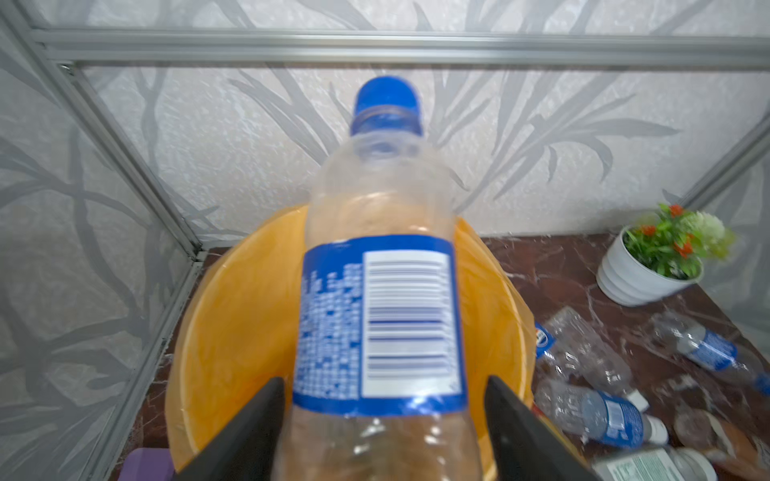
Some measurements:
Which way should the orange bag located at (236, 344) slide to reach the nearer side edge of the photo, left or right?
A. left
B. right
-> A. left
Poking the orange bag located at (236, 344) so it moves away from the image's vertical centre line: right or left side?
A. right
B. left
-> A. right
